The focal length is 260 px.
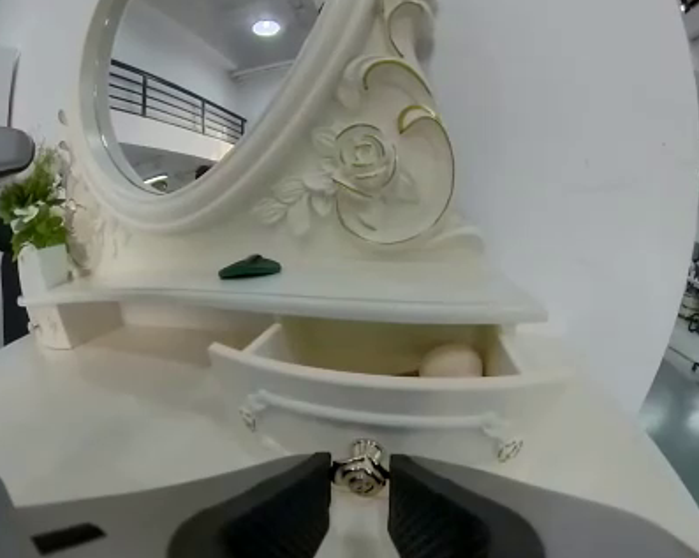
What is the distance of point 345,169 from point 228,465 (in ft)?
0.84

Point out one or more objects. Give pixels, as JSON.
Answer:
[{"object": "white partition", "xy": [574, 99]}, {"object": "open cream drawer", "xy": [365, 391]}]

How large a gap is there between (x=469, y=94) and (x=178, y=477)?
40.0cm

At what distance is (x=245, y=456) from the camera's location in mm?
145

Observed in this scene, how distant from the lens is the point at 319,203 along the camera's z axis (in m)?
0.28

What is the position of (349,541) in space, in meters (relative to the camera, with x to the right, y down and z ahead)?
(-0.002, 0.123, 0.089)

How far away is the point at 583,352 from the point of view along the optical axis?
246mm

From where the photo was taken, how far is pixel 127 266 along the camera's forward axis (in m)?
0.37

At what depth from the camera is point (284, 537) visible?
0.196 feet

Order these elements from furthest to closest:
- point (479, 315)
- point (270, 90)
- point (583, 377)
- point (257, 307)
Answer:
point (270, 90)
point (583, 377)
point (257, 307)
point (479, 315)

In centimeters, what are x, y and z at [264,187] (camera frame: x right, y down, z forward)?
(-9.1, -10.1, 28.4)

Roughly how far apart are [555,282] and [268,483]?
0.32m

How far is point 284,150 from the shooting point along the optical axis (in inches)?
10.43

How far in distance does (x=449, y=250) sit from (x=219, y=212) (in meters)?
0.26

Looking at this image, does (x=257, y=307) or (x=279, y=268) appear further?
(x=279, y=268)

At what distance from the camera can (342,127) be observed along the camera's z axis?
0.25 m

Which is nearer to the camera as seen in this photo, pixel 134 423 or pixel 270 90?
pixel 134 423

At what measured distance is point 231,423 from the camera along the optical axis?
176 mm
